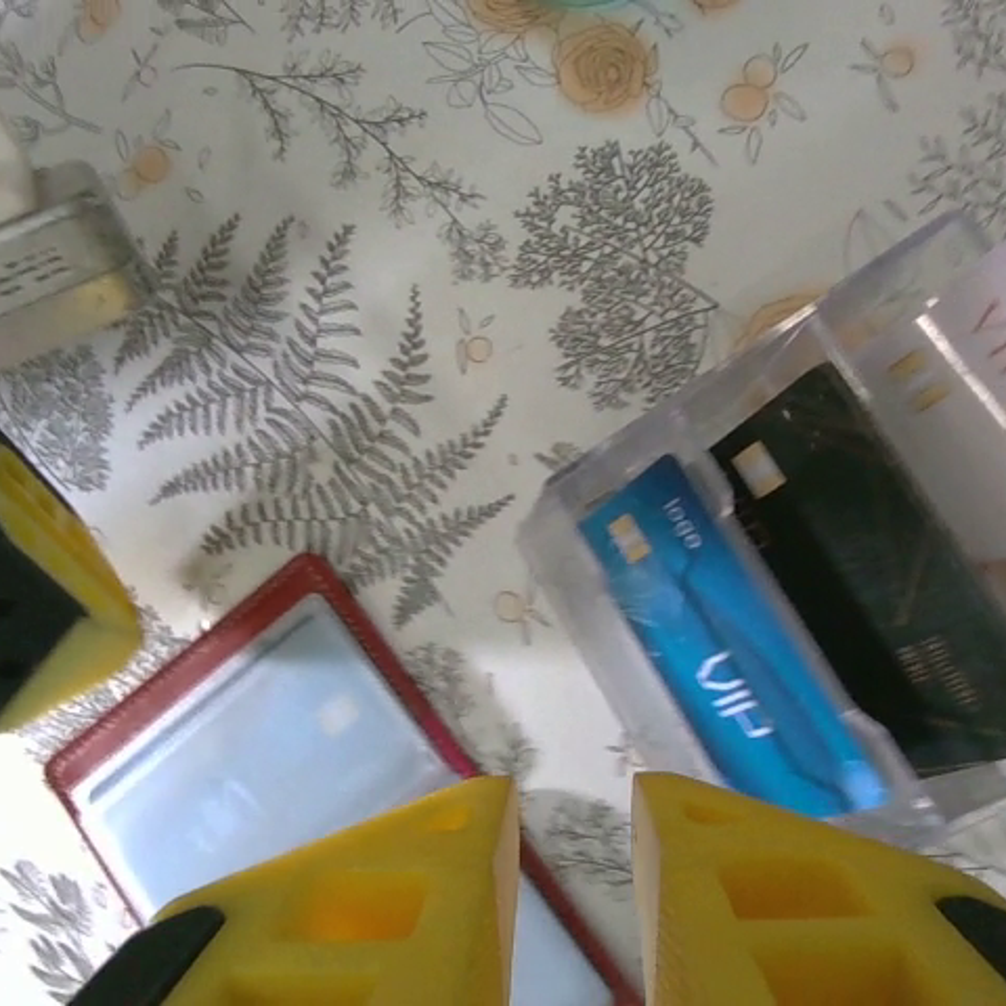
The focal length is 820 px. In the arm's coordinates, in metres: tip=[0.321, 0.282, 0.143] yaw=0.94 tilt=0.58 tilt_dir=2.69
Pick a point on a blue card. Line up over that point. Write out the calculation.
Blue card: pixel (734, 669)
Where the gripper would land: (626, 695)
Error right in the image ≈ 0.027 m
Error up in the image ≈ 0.009 m
Image right, in the arm's axes = (cos(yaw), sin(yaw)) = (cos(0.94), sin(0.94)) = (0.590, 0.808)
Image up, in the arm's axes = (-sin(yaw), cos(yaw)) = (-0.808, 0.590)
Move = error right × image right + error up × image up = 0.027 × (0.590, 0.808) + 0.009 × (-0.808, 0.590) = (0.009, 0.027) m
Goal = tip + move = (0.321, 0.282) + (0.009, 0.027) = (0.330, 0.309) m
Distance to move = √(0.009² + 0.027²) = 0.028 m
Lined up already (within 0.02 m)? 0.028 ≥ 0.02, so no
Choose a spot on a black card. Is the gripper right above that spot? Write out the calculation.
Black card: pixel (902, 617)
Where the gripper would land: (626, 695)
Error right in the image ≈ 0.059 m
Error up in the image ≈ 0.021 m
Image right, in the arm's axes = (cos(yaw), sin(yaw)) = (cos(0.94), sin(0.94)) = (0.590, 0.808)
Image up, in the arm's axes = (-sin(yaw), cos(yaw)) = (-0.808, 0.590)
Move = error right × image right + error up × image up = 0.059 × (0.590, 0.808) + 0.021 × (-0.808, 0.590) = (0.018, 0.060) m
Goal = tip + move = (0.321, 0.282) + (0.018, 0.060) = (0.339, 0.342) m
Distance to move = √(0.018² + 0.060²) = 0.063 m
Lined up (within 0.02 m)? 0.063 ≥ 0.02, so no
